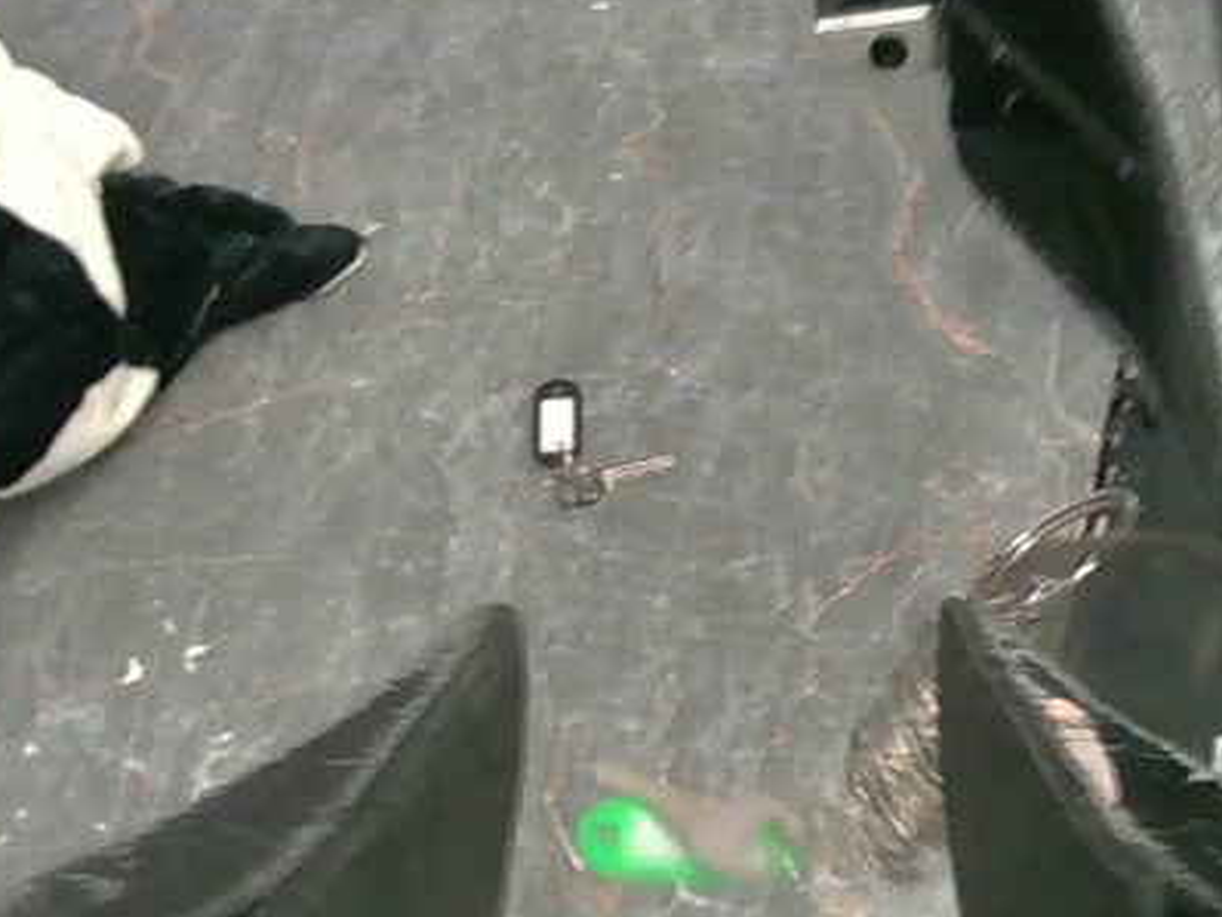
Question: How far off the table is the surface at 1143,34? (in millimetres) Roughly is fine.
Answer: 390

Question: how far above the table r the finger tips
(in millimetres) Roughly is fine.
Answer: 342

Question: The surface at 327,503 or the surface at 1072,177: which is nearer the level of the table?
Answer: surface at 327,503

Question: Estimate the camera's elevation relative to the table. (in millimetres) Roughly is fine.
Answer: 475

